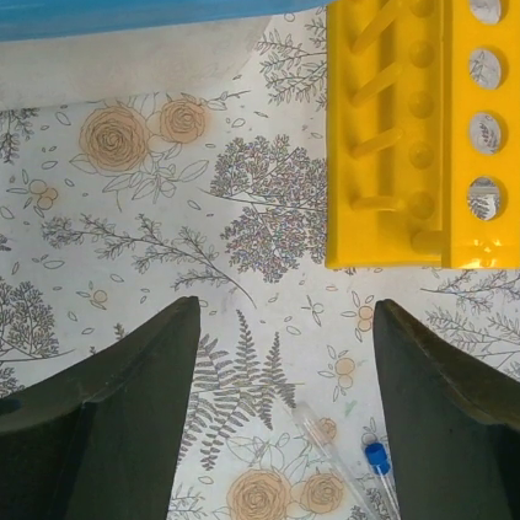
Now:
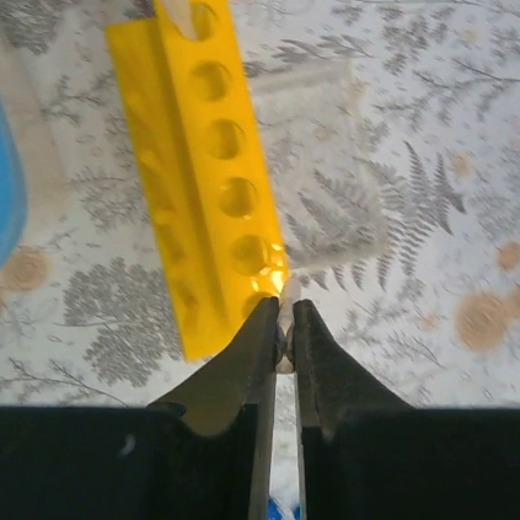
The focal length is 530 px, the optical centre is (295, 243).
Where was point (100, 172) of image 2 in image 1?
[288, 40]
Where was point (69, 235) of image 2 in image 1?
[239, 97]
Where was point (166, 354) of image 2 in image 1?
[308, 254]
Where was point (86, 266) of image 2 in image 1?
[248, 134]
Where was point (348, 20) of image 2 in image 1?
out of view
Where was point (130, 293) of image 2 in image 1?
[287, 176]
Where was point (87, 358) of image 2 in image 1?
[224, 236]
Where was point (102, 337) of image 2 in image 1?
[245, 217]
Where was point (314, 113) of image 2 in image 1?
hidden
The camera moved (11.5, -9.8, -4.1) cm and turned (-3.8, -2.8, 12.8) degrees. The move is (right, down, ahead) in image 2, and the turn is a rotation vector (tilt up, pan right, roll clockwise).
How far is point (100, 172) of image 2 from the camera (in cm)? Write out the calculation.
Match in image 1: (288, 40)
Lens distortion: small
Corrected for the turn = (288, 40) rotated by (3.8, 2.8, -12.8) degrees = (264, 3)
Disparity in y = 3 - 172 = -169 px
Pixels from centre = 3 - 243 = -240 px
Depth = (focal length * move down - pixels from centre * move ahead) / disparity = (530 * (-9.8) - (-240) * (-4.1)) / (-169) = (-5194 - 984) / (-169) = -6178 / (-169) = 36.6 cm
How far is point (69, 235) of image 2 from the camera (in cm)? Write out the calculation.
Match in image 1: (239, 97)
Lens distortion: small
Corrected for the turn = (239, 97) rotated by (3.8, 2.8, -12.8) degrees = (229, 73)
Disparity in y = 73 - 235 = -162 px
Pixels from centre = 73 - 243 = -170 px
Depth = (focal length * move down - pixels from centre * move ahead) / disparity = (530 * (-9.8) - (-170) * (-4.1)) / (-162) = (-5194 - 697) / (-162) = -5891 / (-162) = 36.4 cm
